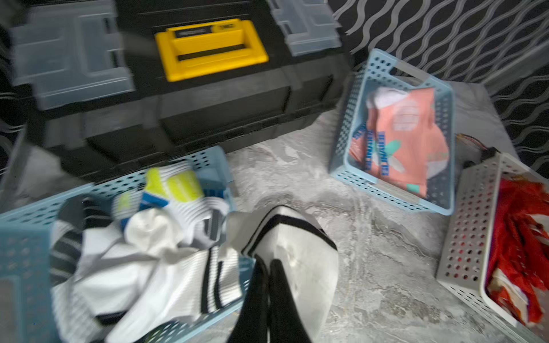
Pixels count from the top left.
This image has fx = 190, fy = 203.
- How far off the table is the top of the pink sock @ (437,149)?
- 11.0 cm.
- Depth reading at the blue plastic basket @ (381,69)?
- 45.5 cm.
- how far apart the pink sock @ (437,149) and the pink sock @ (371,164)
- 11.1 cm.
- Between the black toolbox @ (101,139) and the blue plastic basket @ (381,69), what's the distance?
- 54.3 cm.
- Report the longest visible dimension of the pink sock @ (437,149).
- 8.3 cm.
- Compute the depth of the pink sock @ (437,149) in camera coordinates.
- 35.2 cm.
